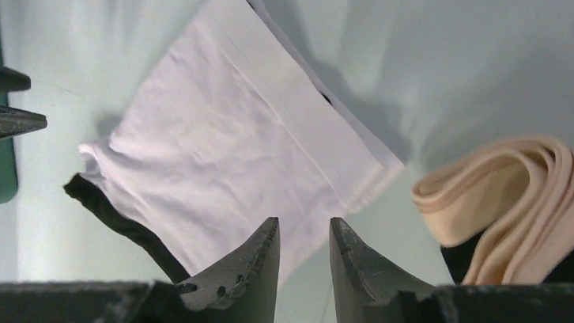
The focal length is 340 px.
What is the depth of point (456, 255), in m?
0.179
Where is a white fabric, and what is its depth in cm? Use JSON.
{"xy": [232, 151], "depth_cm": 24.2}
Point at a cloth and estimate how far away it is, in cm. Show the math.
Pixel: (543, 195)
Endpoints: (494, 144), (557, 265)
Span in the image = √((557 − 494)² + (265 − 144)²) = 136 px
Actual span ≈ 5.7 cm
Distance = focal length × actual span ÷ span in the image = 340 × 5.7 ÷ 136 = 14.2 cm
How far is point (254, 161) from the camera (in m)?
0.235
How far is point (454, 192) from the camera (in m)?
0.160
